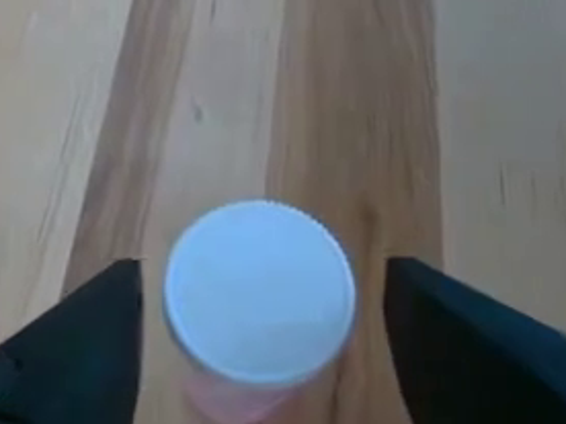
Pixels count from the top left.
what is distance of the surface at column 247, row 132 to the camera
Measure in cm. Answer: 17 cm
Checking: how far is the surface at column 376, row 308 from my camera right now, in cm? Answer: 16 cm
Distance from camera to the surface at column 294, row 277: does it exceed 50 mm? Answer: yes
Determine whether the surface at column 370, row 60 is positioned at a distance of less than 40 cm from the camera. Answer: yes
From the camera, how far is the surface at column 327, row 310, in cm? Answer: 9 cm
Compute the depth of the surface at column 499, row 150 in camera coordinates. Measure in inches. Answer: 7 in
